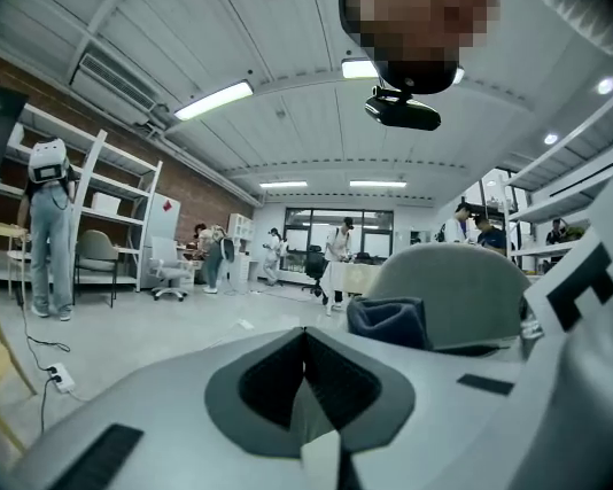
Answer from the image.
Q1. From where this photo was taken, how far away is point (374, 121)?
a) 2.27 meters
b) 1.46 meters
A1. a)

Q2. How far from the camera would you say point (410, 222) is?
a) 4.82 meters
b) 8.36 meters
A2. a)

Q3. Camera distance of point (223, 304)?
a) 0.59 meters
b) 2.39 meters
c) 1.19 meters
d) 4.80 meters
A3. b)

